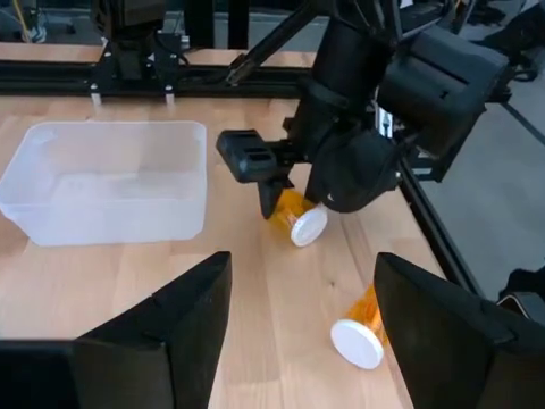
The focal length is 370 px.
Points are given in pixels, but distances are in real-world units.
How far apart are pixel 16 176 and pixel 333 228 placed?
32.4cm

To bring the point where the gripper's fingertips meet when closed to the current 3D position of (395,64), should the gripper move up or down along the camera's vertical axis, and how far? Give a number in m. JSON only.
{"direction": "up", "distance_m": 0.119}

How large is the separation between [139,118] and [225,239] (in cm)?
25.5

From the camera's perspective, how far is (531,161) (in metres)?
2.035

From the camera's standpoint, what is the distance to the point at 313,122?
311mm

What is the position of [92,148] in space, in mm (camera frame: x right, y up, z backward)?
(-205, 64, -417)

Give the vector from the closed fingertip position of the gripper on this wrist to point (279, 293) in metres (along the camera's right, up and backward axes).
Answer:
(-0.002, -0.065, -0.241)

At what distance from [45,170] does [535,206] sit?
204.6 cm

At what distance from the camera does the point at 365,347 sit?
28.9 cm

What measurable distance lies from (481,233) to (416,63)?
1.603 meters

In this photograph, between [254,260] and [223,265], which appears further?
[254,260]

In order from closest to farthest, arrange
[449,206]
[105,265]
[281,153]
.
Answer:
1. [281,153]
2. [105,265]
3. [449,206]

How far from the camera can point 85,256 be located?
14.06 inches

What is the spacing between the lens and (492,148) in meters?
2.099

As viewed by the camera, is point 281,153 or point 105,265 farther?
point 105,265

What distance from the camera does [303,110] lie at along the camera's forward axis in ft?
1.035

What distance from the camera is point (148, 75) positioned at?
55.7 centimetres

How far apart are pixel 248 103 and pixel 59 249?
34.7 cm

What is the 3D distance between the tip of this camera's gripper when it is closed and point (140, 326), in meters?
0.056

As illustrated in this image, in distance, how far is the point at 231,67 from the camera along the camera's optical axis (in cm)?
57.0

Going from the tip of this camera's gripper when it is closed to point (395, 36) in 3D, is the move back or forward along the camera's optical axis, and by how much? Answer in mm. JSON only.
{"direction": "forward", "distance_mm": 132}

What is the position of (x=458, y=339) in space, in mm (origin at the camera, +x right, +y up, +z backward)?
(32, -23, -64)

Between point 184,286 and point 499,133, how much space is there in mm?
2586

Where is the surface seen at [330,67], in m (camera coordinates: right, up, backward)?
(0.045, 0.107, -0.287)

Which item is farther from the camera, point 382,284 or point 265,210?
point 265,210

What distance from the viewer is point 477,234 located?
5.261 ft

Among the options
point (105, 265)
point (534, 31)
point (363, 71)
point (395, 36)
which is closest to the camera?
point (395, 36)
